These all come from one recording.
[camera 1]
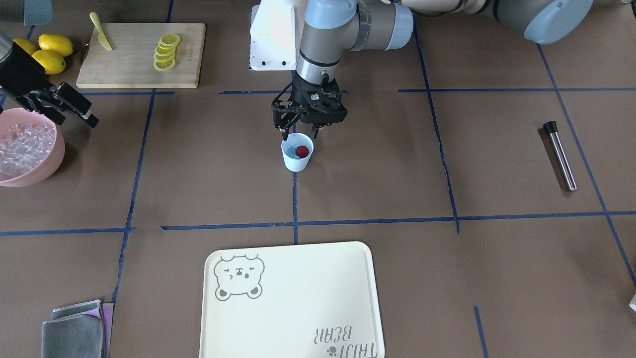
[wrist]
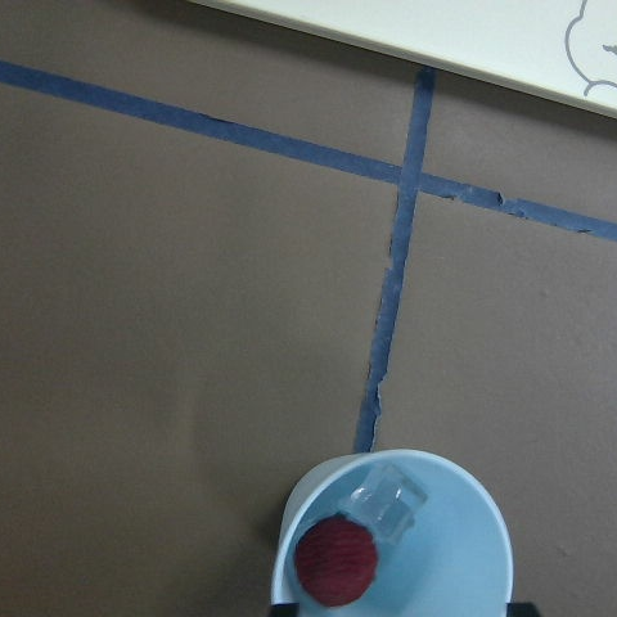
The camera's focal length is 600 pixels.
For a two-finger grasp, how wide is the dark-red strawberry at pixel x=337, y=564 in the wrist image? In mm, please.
31 mm.
